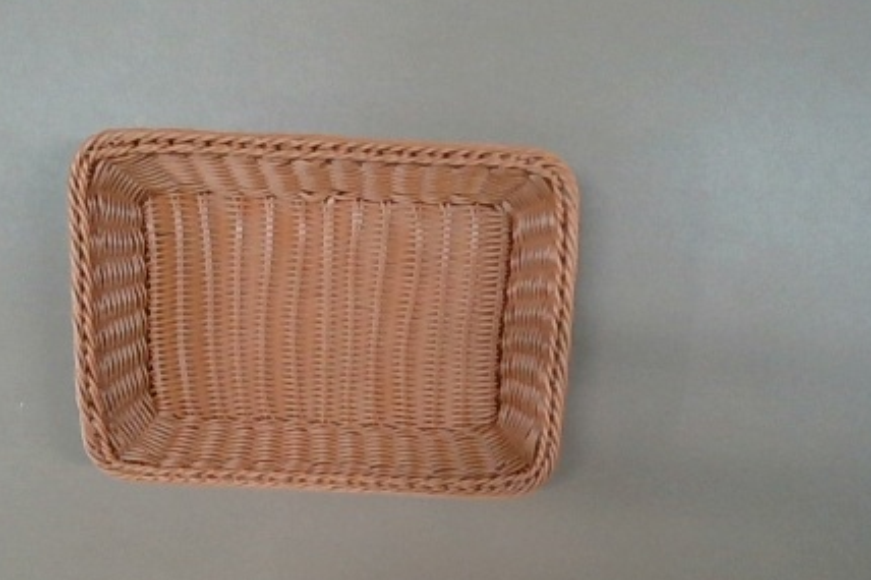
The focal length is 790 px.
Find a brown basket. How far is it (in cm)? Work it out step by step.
Position in the image: (312, 312)
Edges: (75, 301), (571, 324)
Apparent size = √((571 - 75)² + (324 - 301)²) = 497 px
Actual size ≈ 34.5 cm
Distance from the camera = focal length × actual size / apparent size = 790 × 34.5 / 497 = 54.8 cm
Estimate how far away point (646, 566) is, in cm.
66.0
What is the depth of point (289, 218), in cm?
59.0
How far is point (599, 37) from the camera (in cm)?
56.8
